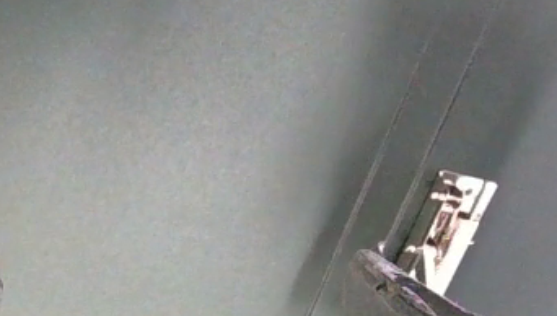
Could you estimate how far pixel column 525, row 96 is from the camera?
roughly 11.4 inches
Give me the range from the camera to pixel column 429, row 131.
roughly 11.1 inches
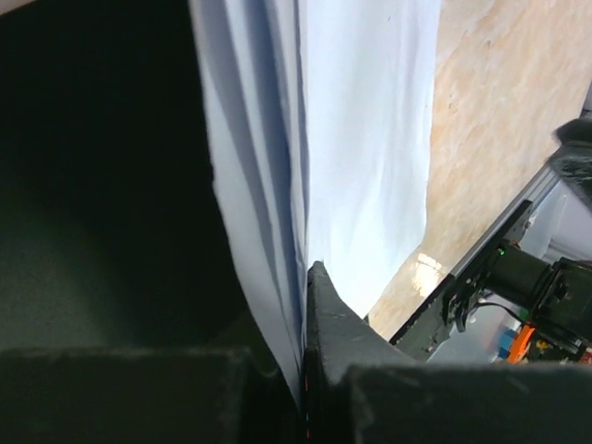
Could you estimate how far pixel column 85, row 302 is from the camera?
roughly 6.5 inches
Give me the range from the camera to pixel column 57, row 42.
roughly 4.7 inches
